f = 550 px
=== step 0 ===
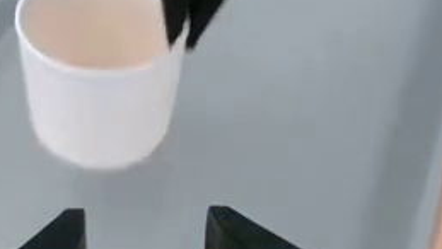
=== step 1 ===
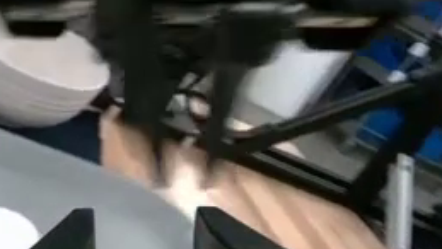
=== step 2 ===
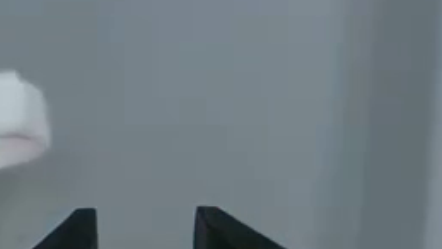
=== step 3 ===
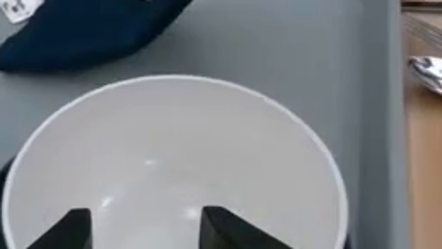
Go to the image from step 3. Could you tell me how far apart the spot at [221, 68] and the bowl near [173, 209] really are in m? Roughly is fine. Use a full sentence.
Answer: Measured point to point, the spot at [221, 68] and the bowl near [173, 209] are 0.14 m apart.
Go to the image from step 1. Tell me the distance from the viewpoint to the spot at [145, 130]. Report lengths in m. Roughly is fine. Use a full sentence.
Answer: The spot at [145, 130] has a depth from the camera of 0.24 m.
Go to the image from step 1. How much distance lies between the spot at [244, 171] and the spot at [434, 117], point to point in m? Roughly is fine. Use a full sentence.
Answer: The estimated distance from the spot at [434, 117] to the spot at [244, 171] is 0.27 m.
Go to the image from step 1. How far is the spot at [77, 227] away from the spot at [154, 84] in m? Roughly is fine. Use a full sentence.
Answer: The direct distance between the spot at [77, 227] and the spot at [154, 84] works out to 0.15 m.
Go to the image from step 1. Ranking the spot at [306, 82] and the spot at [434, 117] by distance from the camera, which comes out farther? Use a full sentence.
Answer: Comparing the spot at [306, 82] with the spot at [434, 117], the object at greater depth is the spot at [306, 82].
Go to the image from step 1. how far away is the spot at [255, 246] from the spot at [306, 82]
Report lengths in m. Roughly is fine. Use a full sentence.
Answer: A straight line from the spot at [306, 82] to the spot at [255, 246] would be 4.73 m long.
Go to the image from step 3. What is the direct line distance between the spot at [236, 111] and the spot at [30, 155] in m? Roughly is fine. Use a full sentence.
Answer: Between the spot at [236, 111] and the spot at [30, 155], the distance is 0.11 m.
